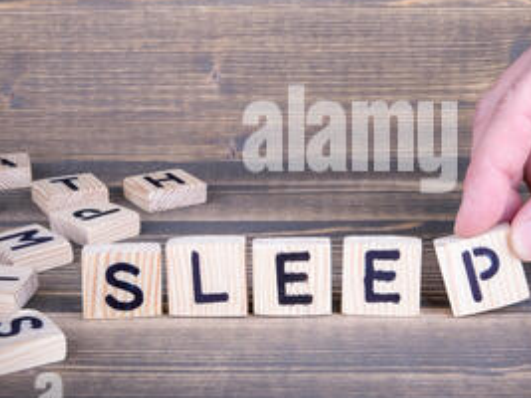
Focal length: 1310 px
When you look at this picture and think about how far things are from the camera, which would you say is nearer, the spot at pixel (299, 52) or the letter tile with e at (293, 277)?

the letter tile with e at (293, 277)

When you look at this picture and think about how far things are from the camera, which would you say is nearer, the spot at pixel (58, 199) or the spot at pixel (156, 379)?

the spot at pixel (156, 379)

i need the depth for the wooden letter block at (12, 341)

32.1cm

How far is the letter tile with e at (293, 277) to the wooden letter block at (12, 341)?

7.3cm

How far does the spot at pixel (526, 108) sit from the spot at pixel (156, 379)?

12.3cm

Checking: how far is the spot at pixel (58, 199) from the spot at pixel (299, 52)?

10.4cm

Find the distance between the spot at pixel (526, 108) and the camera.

35.8cm

